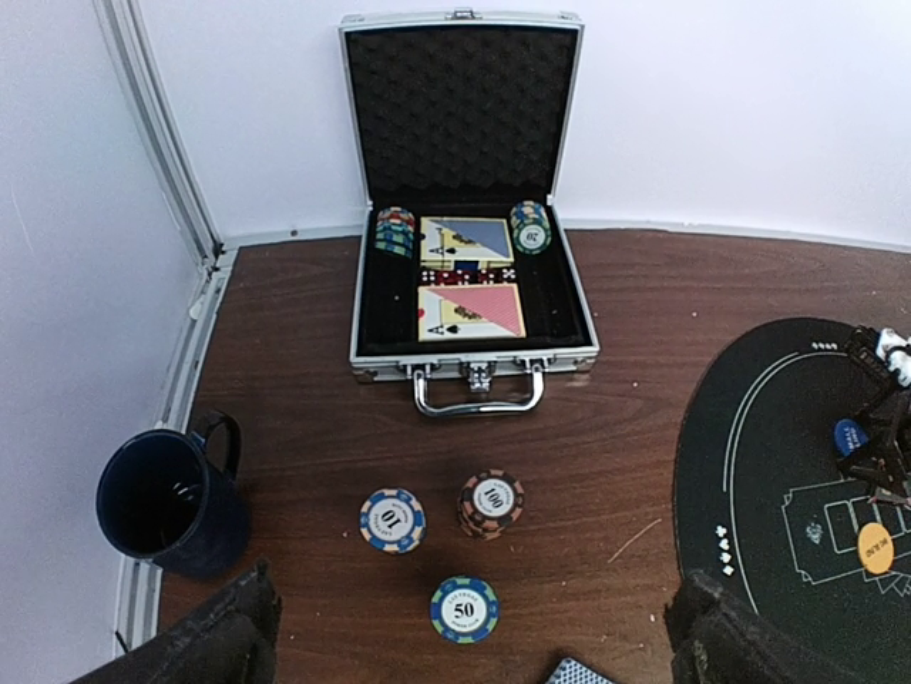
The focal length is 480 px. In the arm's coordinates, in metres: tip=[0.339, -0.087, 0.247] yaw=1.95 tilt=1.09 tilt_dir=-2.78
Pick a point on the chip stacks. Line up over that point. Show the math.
Chip stacks: pixel (466, 609)
Where the gripper would land: (460, 654)
Error right in the picture ≈ 0.003 m
Error up in the picture ≈ 0.026 m
Picture right, in the arm's axes = (cos(yaw), sin(yaw)) = (cos(1.95), sin(1.95)) = (-0.370, 0.929)
Picture up, in the arm's axes = (-sin(yaw), cos(yaw)) = (-0.929, -0.370)
Move = error right × picture right + error up × picture up = 0.003 × (-0.370, 0.929) + 0.026 × (-0.929, -0.370) = (-0.025, -0.007) m
Target = tip + move = (0.339, -0.087) + (-0.025, -0.007) = (0.314, -0.094) m
Distance to move = √((-0.025)² + (-0.007)²) = 0.026 m
Lined up before moving (within 0.02 m)? 0.026 ≥ 0.02, so no
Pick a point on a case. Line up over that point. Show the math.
Case: pixel (470, 364)
Where the gripper would land: (460, 654)
Error right in the picture ≈ 0.004 m
Error up in the picture ≈ 0.216 m
Picture right, in the arm's axes = (cos(yaw), sin(yaw)) = (cos(1.95), sin(1.95)) = (-0.370, 0.929)
Picture up, in the arm's axes = (-sin(yaw), cos(yaw)) = (-0.929, -0.370)
Move = error right × picture right + error up × picture up = 0.004 × (-0.370, 0.929) + 0.216 × (-0.929, -0.370) = (-0.202, -0.076) m
Target = tip + move = (0.339, -0.087) + (-0.202, -0.076) = (0.137, -0.163) m
Distance to move = √((-0.202)² + (-0.076)²) = 0.216 m
Lined up before moving (within 0.02 m)? 0.216 ≥ 0.02, so no
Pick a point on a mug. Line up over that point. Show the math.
Mug: pixel (164, 499)
Where the gripper would land: (460, 654)
Error right in the picture ≈ -0.229 m
Error up in the picture ≈ 0.086 m
Picture right, in the arm's axes = (cos(yaw), sin(yaw)) = (cos(1.95), sin(1.95)) = (-0.370, 0.929)
Picture up, in the arm's axes = (-sin(yaw), cos(yaw)) = (-0.929, -0.370)
Move = error right × picture right + error up × picture up = -0.229 × (-0.370, 0.929) + 0.086 × (-0.929, -0.370) = (0.005, -0.245) m
Target = tip + move = (0.339, -0.087) + (0.005, -0.245) = (0.344, -0.332) m
Distance to move = √(0.005² + (-0.245)²) = 0.245 m
Lined up before moving (within 0.02 m)? 0.245 ≥ 0.02, so no
